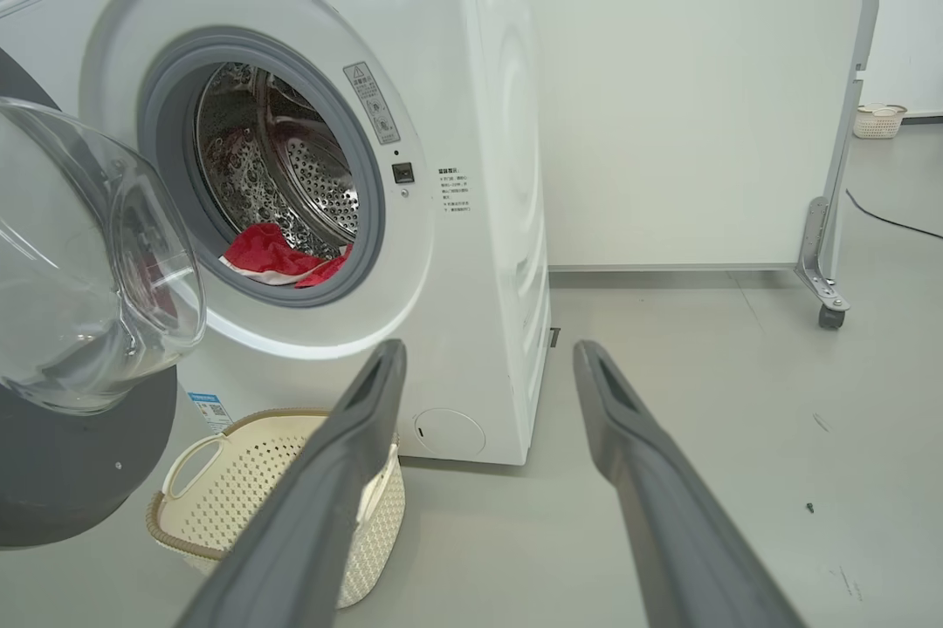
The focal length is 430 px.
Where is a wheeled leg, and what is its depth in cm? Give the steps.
Location: (835, 306)
Edge pixels: (807, 213), (830, 328)
Size in the image = sqrt((830 - 807)**2 + (328 - 213)**2) = 117 px
Real size ~ 22.9 cm
Depth = focal length * real size / size in the image = 430 * 22.9 / 117 = 84.2 cm
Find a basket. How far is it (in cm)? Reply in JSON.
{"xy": [198, 515], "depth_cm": 52.5}
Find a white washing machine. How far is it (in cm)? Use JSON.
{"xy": [404, 75], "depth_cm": 36.7}
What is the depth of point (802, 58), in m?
0.700
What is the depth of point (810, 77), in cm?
71.2
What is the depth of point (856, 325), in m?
0.804
